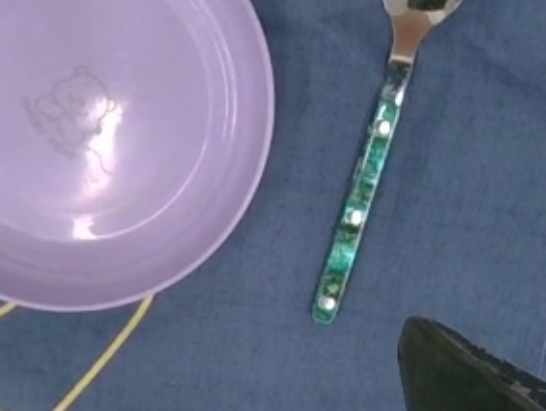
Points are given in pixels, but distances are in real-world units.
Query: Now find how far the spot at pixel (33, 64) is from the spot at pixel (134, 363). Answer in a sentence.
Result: It's about 16.2 centimetres.
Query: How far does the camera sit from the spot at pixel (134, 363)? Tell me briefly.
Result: Maybe 39.1 centimetres.
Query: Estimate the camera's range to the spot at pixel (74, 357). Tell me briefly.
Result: Roughly 38.9 centimetres from the viewpoint.
